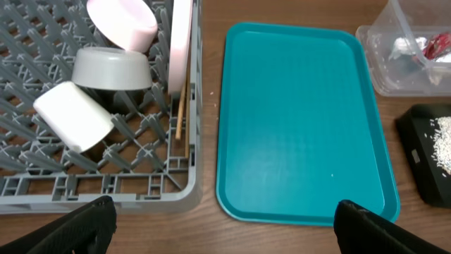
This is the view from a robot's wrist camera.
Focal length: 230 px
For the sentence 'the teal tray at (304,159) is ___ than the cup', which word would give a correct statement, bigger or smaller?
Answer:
bigger
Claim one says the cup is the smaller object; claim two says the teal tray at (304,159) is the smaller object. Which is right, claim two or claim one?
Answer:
claim one
